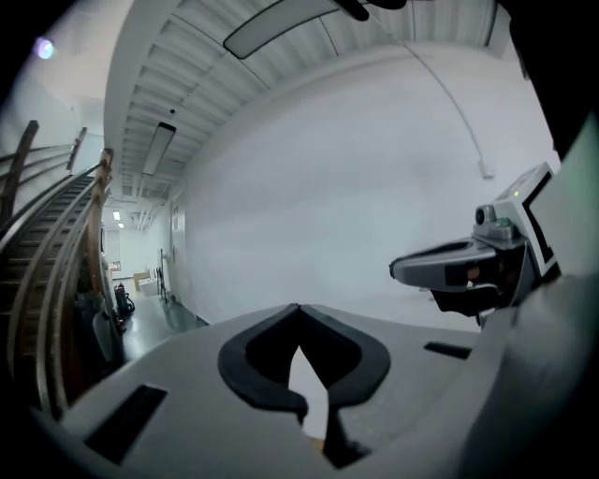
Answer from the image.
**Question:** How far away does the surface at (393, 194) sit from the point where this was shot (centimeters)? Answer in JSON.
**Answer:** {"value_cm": 61.8}

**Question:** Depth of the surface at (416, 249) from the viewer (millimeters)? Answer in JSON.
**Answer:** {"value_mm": 562}

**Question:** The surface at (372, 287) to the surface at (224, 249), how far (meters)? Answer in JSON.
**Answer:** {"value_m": 1.294}

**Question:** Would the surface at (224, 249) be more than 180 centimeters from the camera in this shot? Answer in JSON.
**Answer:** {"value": false}

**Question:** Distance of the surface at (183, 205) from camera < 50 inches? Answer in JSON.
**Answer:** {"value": false}

